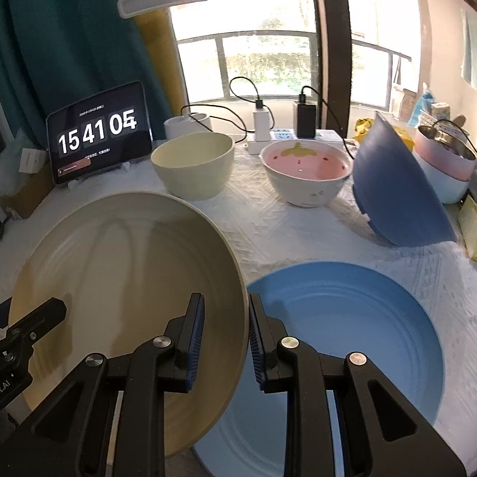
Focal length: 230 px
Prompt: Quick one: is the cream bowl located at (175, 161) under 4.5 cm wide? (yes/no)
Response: No.

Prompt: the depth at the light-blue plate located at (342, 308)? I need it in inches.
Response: Roughly 6.4 in.

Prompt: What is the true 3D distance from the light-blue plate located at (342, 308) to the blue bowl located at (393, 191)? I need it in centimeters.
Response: Roughly 11.0 cm.

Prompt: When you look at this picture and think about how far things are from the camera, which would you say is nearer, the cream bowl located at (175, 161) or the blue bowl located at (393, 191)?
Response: The blue bowl.

